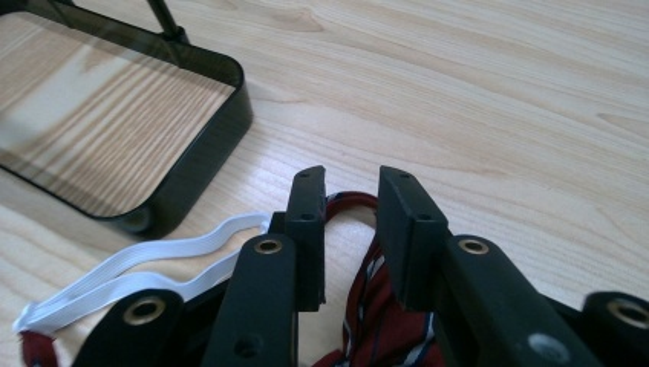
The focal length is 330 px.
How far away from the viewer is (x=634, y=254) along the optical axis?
0.148 m

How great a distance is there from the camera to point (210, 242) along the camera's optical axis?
0.149 m

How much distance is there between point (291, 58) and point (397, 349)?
0.173 meters

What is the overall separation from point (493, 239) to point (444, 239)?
0.094 metres

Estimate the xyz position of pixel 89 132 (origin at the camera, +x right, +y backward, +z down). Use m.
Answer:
(-0.124, -0.175, -0.027)

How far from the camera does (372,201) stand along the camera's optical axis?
0.491 feet

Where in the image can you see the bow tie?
[354, 204]

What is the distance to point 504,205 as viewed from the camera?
0.160 meters

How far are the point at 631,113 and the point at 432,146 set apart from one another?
0.382ft

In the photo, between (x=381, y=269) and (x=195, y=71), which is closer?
(x=381, y=269)

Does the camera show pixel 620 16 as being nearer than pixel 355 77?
No

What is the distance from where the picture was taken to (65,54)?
0.203 m

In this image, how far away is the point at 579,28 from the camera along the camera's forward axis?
8.67 inches

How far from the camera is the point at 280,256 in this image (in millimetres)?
68

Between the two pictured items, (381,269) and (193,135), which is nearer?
(381,269)

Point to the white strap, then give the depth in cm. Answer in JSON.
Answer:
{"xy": [155, 250], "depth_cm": 14.7}

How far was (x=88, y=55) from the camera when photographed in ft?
0.661

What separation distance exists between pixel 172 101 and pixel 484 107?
0.175 m

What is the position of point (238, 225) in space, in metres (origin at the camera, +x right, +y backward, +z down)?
(-0.040, -0.155, 0.020)
